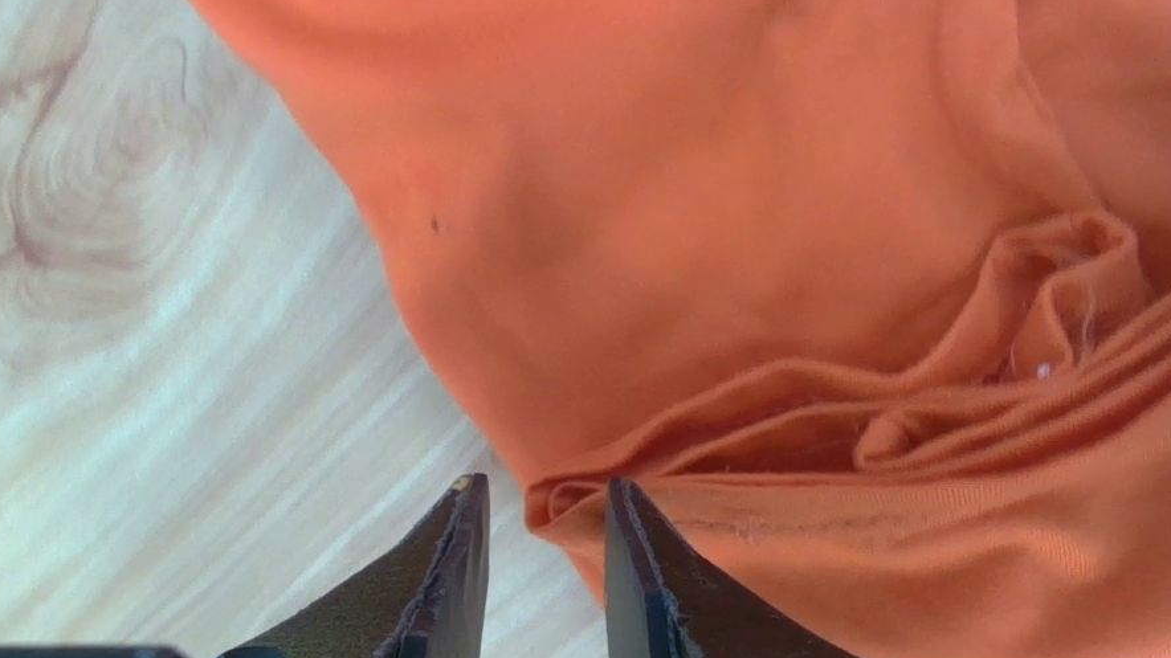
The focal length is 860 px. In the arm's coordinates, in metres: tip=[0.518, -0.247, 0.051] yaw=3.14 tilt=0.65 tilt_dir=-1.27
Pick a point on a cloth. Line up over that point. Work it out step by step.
Cloth: pixel (872, 197)
Spot straight below the gripper: (579, 451)
Gap right in the image: about 0.052 m
Gap up in the image: about 0.052 m
Image right, in the arm's axes = (cos(yaw), sin(yaw)) = (cos(3.14), sin(3.14)) = (-1.000, 0.002)
Image up, in the arm's axes = (-sin(yaw), cos(yaw)) = (-0.002, -1.000)
Move = gap right * image right + gap up * image up = 0.052 * (-1.000, 0.002) + 0.052 * (-0.002, -1.000) = (-0.052, -0.052) m
New position = tip + move = (0.518, -0.247) + (-0.052, -0.052) = (0.466, -0.299) m
Distance to move = sqrt((-0.052)^2 + (-0.052)^2) = 0.074 m
Already lined up (within 0.02 m)? 0.074 >= 0.02, so no
